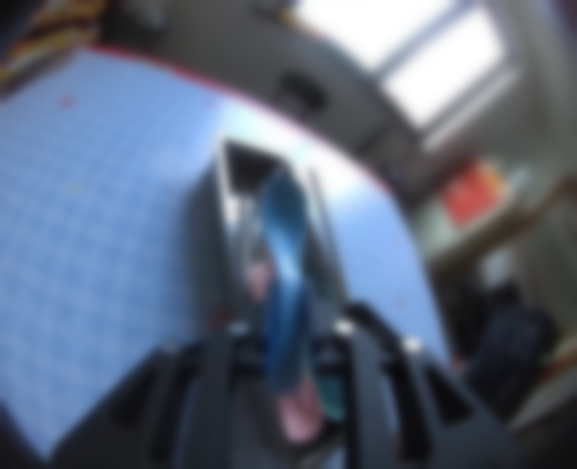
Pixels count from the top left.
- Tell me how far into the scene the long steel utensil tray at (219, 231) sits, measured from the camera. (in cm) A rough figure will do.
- Approx. 17 cm.
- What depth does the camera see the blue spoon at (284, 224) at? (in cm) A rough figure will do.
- Approx. 15 cm.
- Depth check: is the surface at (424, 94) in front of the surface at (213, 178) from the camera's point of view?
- No.
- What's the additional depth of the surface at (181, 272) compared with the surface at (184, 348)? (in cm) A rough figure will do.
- Approx. 8 cm.
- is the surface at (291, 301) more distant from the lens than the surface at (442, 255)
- No.
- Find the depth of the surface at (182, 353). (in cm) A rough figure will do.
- Approx. 6 cm.
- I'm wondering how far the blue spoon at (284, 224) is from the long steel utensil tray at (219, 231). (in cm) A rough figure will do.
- Approx. 5 cm.
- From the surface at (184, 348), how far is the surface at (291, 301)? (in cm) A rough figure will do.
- Approx. 6 cm.
